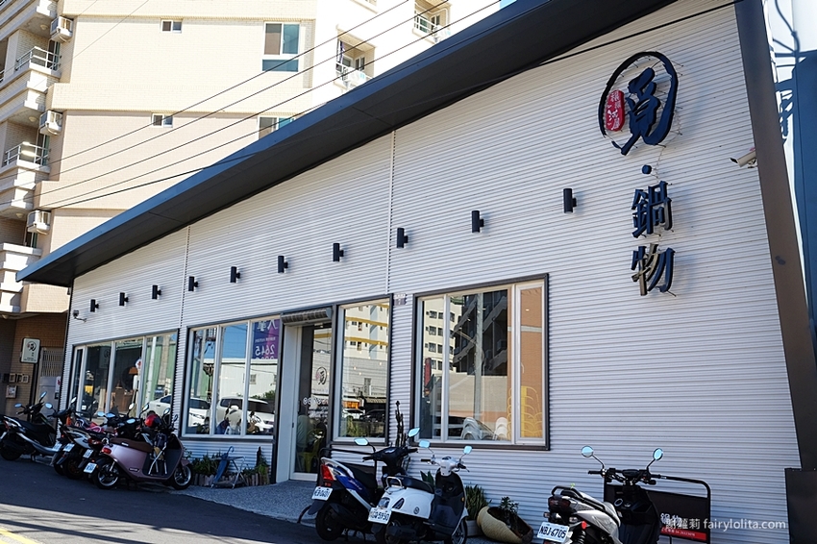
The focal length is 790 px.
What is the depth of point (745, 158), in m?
7.778
